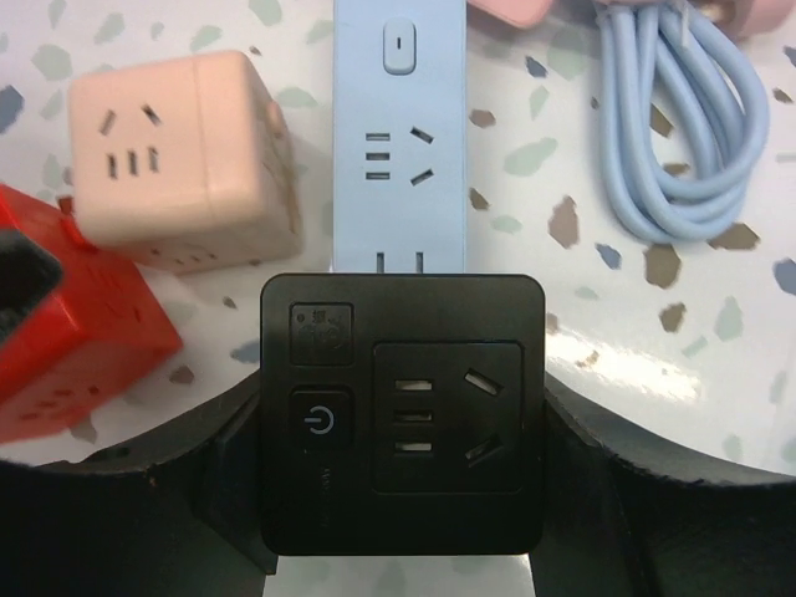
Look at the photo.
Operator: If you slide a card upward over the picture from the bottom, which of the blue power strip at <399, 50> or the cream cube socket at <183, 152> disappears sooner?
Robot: the cream cube socket
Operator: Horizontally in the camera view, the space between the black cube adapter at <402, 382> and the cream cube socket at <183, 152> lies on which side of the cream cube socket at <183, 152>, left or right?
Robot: right
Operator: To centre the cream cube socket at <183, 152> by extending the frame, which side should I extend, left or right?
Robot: left
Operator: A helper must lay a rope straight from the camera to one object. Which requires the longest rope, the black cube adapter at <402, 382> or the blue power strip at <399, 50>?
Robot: the blue power strip
